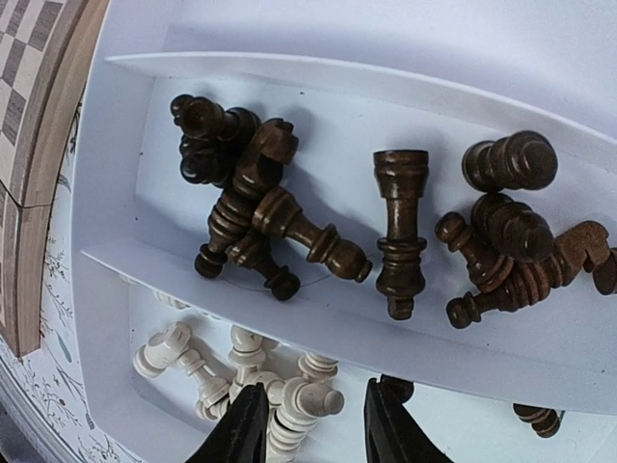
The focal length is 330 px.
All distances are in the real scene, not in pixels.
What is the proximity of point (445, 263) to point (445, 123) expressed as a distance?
47mm

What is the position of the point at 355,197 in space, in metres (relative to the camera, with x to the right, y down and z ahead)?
(0.016, -0.011, 0.112)

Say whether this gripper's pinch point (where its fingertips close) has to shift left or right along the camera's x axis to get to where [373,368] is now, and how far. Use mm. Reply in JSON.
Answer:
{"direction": "right", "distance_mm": 17}

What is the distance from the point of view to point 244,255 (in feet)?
0.37

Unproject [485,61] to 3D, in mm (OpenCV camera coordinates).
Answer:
(61, -58, 92)

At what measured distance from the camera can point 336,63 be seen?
0.08 meters

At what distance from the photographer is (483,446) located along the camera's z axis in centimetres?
11.0

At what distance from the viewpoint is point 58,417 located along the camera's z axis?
21.8 centimetres

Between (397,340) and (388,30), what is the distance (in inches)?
4.26

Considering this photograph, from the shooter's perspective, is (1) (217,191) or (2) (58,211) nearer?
(1) (217,191)

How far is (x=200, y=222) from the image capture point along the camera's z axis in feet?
0.43

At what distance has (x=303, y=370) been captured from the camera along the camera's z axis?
0.11 m

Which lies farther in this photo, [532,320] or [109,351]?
[109,351]

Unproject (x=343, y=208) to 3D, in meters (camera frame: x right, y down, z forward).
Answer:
(0.012, -0.007, 0.114)

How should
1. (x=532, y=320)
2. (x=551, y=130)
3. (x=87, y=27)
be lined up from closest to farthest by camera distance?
1. (x=551, y=130)
2. (x=532, y=320)
3. (x=87, y=27)

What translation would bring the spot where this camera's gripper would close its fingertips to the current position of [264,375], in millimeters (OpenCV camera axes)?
(-19, 4, 25)

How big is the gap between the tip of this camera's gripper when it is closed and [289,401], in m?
0.01

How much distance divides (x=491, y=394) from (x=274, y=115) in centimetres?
11.9

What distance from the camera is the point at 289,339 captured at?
9.5 cm

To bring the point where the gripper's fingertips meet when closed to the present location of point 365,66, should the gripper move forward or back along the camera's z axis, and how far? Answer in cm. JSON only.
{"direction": "back", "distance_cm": 1.8}

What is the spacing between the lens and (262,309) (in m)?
0.11

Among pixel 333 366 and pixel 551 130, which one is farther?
pixel 333 366

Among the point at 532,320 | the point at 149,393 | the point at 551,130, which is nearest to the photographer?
the point at 551,130

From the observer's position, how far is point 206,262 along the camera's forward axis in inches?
4.70

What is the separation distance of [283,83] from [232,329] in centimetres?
9.4

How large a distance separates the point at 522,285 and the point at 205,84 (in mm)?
138

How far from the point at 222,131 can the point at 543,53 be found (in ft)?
0.39
